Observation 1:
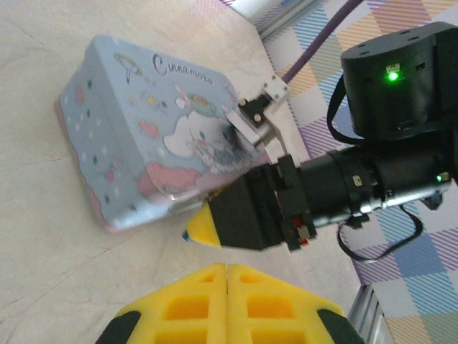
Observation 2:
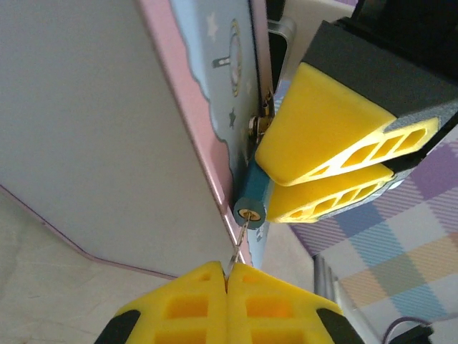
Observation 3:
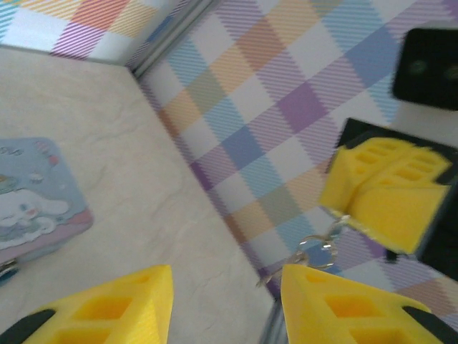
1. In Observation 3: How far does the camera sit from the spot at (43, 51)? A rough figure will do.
Around 21 inches.
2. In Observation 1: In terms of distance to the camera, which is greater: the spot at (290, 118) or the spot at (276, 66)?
The spot at (276, 66).
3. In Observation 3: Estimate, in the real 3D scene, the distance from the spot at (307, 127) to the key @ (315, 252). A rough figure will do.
Around 12 inches.
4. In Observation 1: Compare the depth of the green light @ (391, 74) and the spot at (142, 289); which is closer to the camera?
The green light @ (391, 74).
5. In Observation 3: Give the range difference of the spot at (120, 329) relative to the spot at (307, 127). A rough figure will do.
Around -24 inches.
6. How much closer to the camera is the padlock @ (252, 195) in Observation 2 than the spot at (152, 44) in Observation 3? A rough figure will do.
24 inches.
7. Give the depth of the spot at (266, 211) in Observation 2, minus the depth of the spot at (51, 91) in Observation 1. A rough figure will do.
-5 inches.
